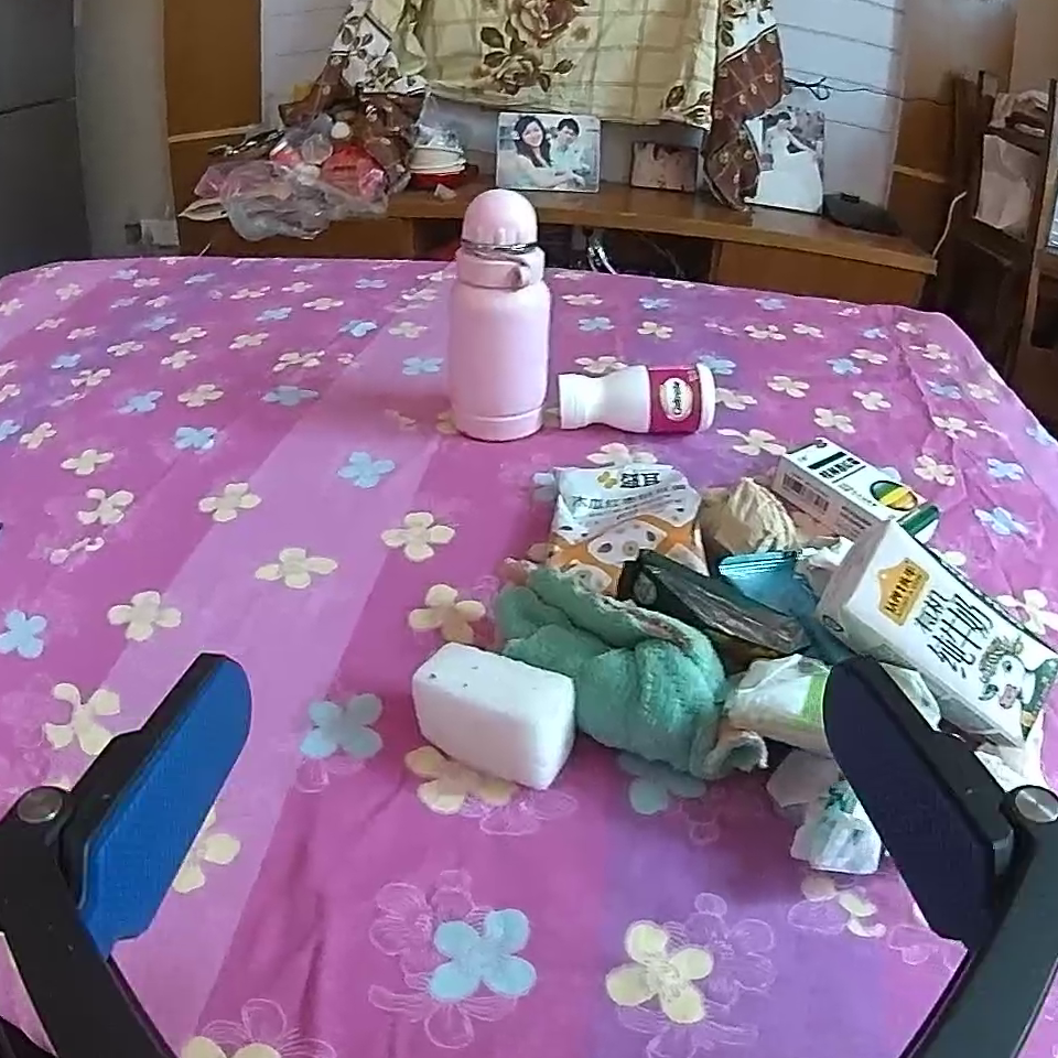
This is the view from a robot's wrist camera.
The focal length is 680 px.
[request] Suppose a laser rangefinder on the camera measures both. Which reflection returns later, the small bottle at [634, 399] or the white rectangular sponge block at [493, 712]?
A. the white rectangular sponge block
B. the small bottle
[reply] B
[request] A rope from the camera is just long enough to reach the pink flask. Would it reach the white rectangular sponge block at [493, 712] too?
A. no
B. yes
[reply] B
